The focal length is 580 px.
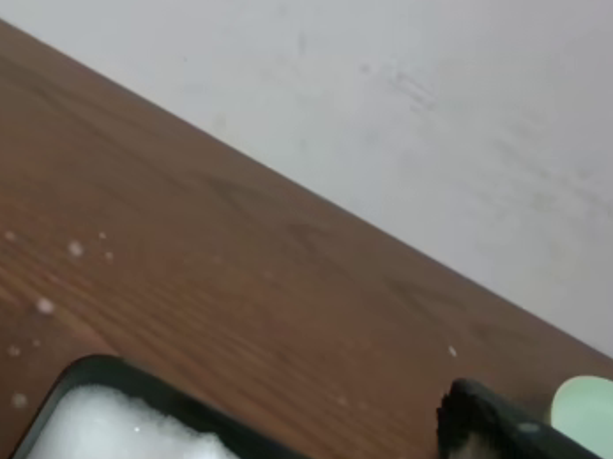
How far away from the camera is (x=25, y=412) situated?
0.25 meters

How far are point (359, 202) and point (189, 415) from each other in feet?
1.31

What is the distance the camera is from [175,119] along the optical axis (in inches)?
23.13

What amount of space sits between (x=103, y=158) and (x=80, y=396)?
0.26 meters

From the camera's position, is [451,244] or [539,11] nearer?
[539,11]

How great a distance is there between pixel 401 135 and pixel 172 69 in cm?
24.2

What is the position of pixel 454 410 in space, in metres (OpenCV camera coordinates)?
(0.023, 0.029, 0.097)

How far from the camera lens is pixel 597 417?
0.48 metres

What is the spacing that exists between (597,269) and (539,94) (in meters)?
0.21

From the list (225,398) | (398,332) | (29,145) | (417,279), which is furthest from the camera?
(417,279)

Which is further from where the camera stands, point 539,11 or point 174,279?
point 539,11

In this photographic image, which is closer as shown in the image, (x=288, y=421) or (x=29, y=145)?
(x=288, y=421)

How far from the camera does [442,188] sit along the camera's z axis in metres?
0.62

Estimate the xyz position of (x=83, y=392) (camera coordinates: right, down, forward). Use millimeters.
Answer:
(-99, 73, 245)

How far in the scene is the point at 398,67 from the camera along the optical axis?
0.56 m

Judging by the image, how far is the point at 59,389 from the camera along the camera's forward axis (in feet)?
0.78

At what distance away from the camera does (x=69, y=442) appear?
9.00 inches

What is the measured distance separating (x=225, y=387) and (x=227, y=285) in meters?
0.09

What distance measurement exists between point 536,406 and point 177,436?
1.216 ft

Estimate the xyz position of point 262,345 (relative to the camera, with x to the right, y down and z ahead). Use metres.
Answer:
(-0.031, 0.077, 0.386)

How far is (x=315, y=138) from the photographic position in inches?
23.63

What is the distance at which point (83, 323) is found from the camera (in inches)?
12.26

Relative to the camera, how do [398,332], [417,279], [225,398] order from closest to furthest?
[225,398], [398,332], [417,279]
